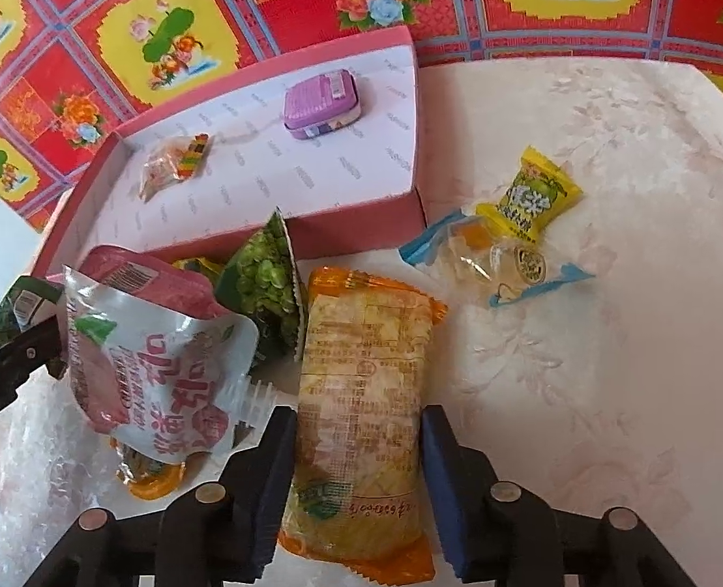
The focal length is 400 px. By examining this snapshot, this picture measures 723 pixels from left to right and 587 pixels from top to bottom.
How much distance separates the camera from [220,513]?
70mm

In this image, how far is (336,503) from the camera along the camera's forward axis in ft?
0.339

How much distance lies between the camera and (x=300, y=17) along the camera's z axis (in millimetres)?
230

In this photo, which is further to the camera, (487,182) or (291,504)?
(487,182)

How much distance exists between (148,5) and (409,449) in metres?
0.325

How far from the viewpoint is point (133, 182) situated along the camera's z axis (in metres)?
0.288

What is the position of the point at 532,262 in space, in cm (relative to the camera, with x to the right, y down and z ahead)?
(5.9, -1.1, 12.9)

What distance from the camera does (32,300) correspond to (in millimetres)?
155

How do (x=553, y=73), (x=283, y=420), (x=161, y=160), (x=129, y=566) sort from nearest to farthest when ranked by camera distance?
(x=129, y=566), (x=283, y=420), (x=553, y=73), (x=161, y=160)

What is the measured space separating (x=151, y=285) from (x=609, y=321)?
0.161 meters

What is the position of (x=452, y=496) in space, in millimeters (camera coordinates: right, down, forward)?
(20, 44, 77)

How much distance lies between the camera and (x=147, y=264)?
131mm

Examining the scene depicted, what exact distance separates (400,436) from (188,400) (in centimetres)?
7.1

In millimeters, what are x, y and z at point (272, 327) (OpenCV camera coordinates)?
(-33, 12, 145)

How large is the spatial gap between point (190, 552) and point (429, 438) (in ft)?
0.220

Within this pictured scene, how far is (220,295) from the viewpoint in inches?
5.63

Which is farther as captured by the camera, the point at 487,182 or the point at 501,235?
the point at 487,182

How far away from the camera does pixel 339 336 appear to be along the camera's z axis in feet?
0.415

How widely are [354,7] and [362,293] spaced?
0.706 ft

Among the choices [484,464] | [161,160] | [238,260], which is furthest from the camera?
[161,160]

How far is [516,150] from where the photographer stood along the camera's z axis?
184 mm

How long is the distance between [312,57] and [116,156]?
8.06 inches
